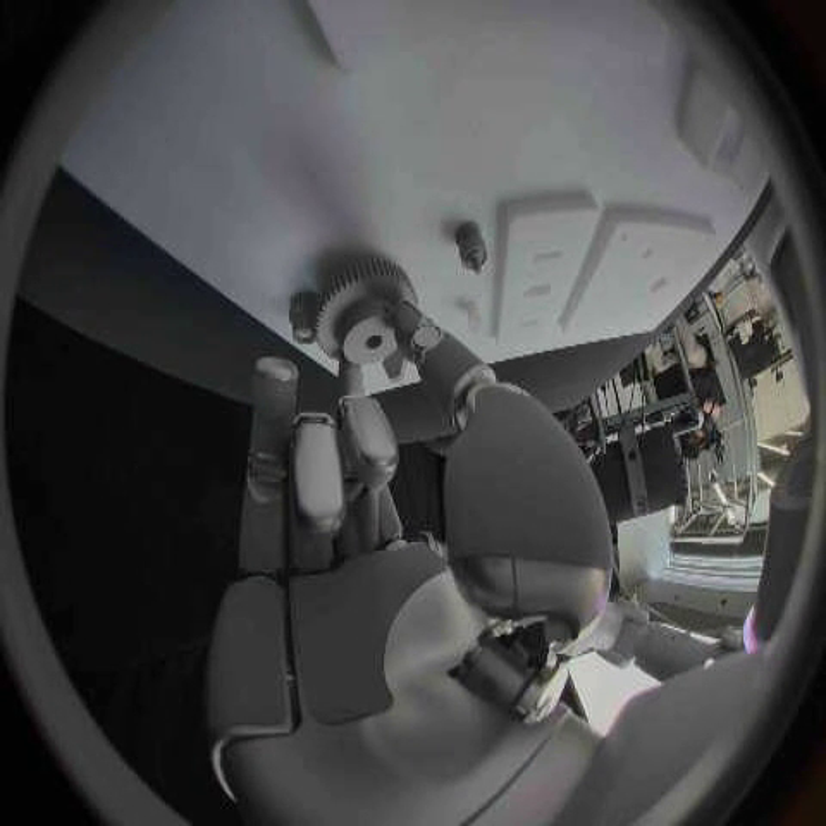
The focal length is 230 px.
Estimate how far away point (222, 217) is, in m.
0.071
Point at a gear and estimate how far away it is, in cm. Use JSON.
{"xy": [363, 308], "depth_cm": 12.1}
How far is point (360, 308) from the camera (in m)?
0.121
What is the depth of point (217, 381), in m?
0.216
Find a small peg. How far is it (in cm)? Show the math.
Location: (468, 241)
Edges: (463, 223), (480, 272)
Apparent size = √((480 - 463)² + (272 - 223)²) = 52 px
Actual size ≈ 2.3 cm
Distance from the camera = focal length × actual size / apparent size = 230 × 2.3 / 52 = 10.2 cm
